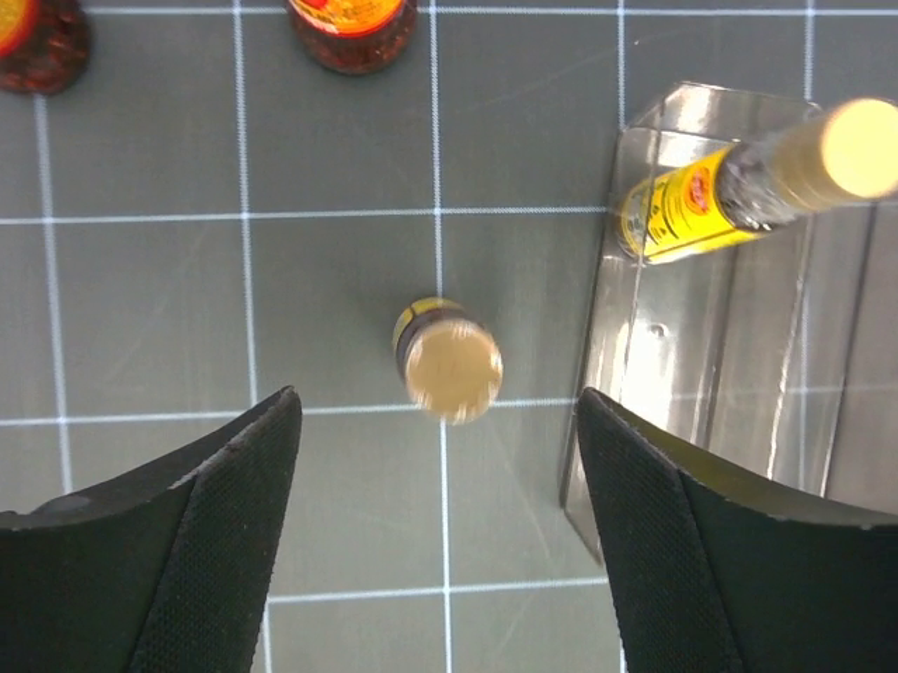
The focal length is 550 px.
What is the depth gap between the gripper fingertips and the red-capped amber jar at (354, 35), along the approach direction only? 19 cm
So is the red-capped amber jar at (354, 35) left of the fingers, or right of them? Left
